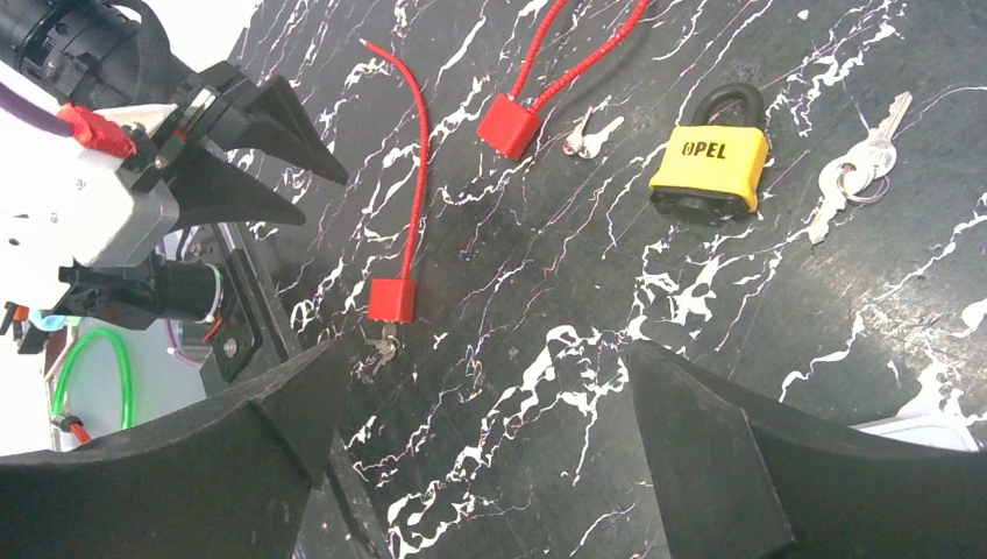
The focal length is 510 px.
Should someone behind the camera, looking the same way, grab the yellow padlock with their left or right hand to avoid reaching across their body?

Right

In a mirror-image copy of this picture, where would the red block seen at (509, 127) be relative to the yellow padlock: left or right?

Right

